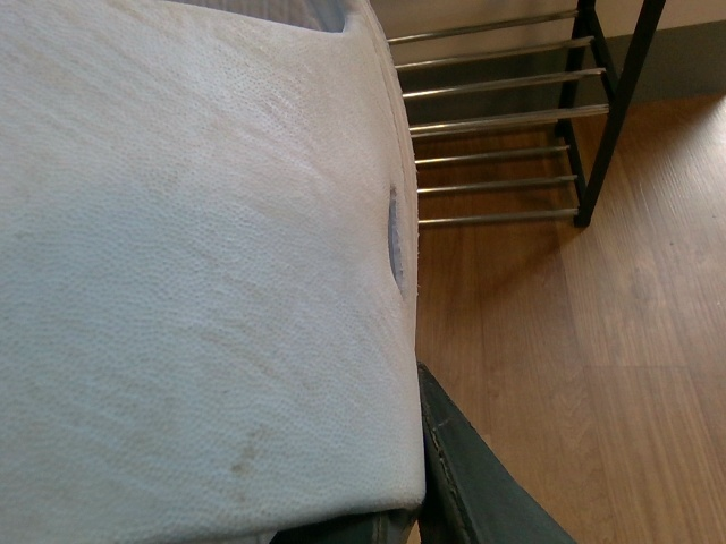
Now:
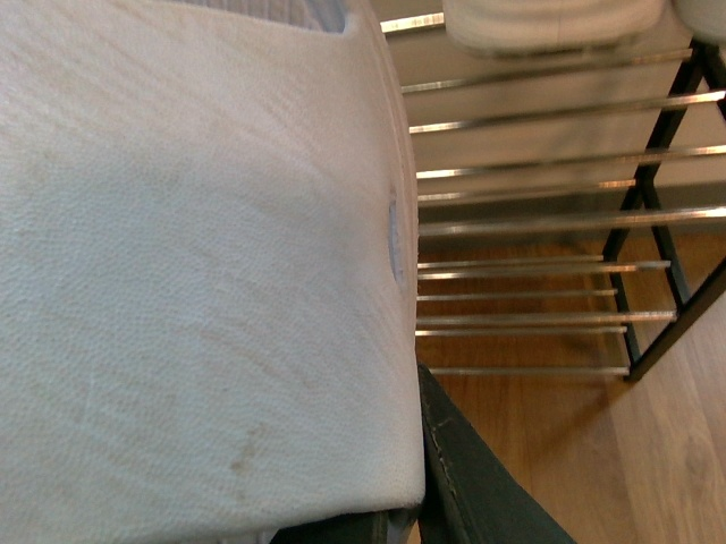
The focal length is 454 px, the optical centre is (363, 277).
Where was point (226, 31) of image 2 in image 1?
moved
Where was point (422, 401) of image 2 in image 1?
on the gripper
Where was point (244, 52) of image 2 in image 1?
moved
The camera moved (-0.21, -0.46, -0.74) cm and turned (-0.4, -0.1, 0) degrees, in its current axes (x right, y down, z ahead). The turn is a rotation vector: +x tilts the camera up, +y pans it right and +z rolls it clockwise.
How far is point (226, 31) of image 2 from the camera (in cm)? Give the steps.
In image 1: it moved, so can't triangulate
Estimated depth ≈ 6.6 cm
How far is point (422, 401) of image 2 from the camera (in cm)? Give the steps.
In image 1: it moves with the camera, so can't triangulate
Estimated depth ≈ 7.6 cm
